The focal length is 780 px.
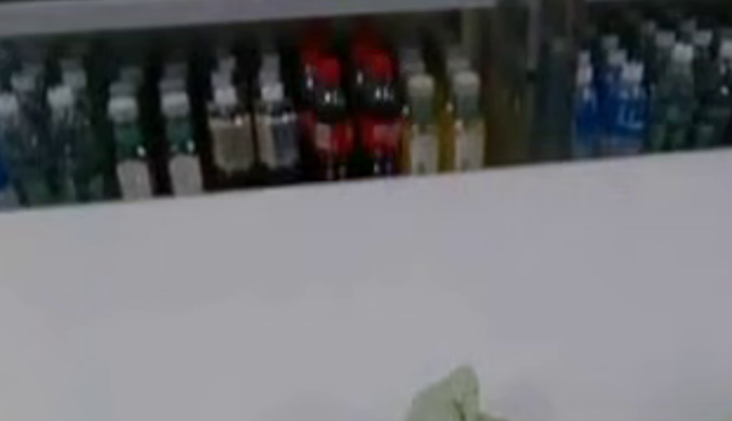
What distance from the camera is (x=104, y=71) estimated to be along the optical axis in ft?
4.066

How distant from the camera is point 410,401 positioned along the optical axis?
296 mm

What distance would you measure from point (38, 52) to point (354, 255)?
1.048 meters

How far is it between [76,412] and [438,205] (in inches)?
8.22

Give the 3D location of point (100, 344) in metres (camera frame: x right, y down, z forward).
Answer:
(-0.112, 0.057, 0.331)

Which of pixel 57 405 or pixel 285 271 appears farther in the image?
pixel 285 271

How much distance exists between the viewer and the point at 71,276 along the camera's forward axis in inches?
14.76

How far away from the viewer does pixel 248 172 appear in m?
1.193

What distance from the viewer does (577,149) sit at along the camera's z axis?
123.6 cm

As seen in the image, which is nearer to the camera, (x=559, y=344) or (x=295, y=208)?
(x=559, y=344)

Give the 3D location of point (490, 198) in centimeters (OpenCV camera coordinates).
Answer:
(6.9, -0.6, 42.2)

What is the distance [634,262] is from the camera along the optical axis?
1.211ft

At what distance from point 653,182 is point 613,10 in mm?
1012

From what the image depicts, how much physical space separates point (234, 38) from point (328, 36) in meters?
0.167

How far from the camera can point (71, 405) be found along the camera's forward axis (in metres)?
0.302

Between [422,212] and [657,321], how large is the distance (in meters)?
0.136

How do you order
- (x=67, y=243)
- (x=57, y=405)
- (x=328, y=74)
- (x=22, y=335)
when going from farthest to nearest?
(x=328, y=74) > (x=67, y=243) > (x=22, y=335) > (x=57, y=405)

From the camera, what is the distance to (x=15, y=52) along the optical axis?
1.266m

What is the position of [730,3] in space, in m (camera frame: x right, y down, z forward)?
(0.658, -0.371, 1.385)

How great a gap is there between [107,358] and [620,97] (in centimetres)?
104.4

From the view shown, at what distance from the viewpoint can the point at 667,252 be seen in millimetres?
374

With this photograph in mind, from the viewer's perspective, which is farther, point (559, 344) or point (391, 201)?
point (391, 201)

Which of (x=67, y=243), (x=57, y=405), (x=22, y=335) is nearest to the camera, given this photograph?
(x=57, y=405)
